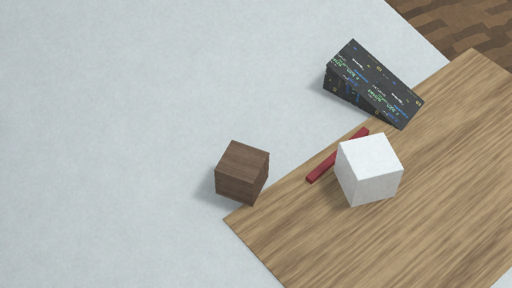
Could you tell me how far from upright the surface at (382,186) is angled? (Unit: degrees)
0
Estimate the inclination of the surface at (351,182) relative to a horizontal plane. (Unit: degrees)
90
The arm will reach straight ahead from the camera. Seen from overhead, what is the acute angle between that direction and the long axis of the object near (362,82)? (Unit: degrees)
53
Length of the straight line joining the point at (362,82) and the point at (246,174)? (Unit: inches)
8.2
